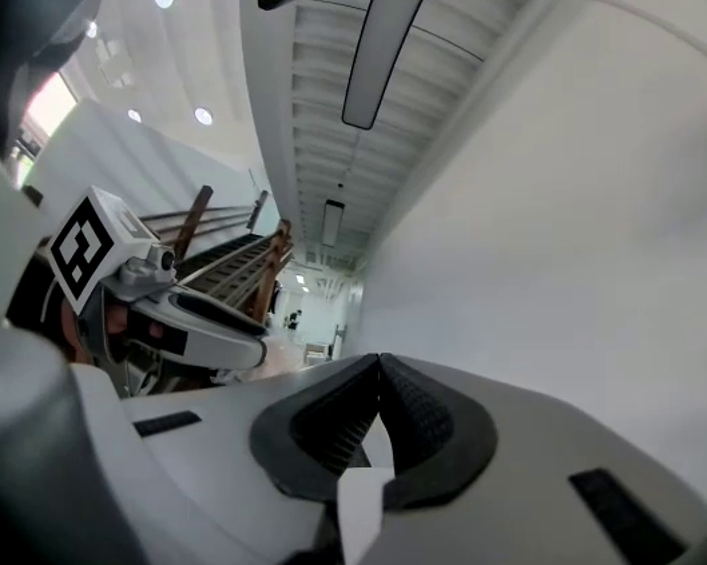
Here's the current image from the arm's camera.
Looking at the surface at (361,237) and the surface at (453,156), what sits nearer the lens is the surface at (453,156).
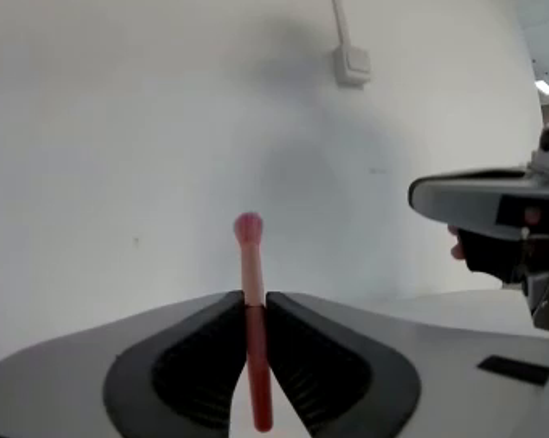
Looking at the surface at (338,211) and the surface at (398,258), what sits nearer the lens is the surface at (338,211).
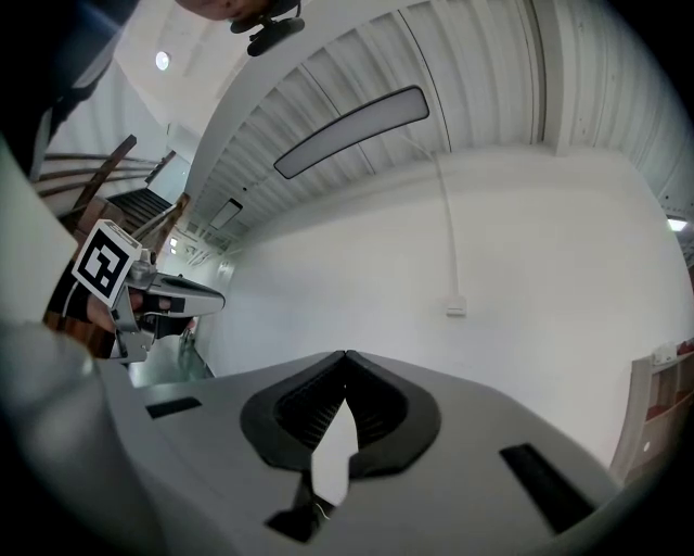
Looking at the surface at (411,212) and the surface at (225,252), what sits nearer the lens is the surface at (411,212).
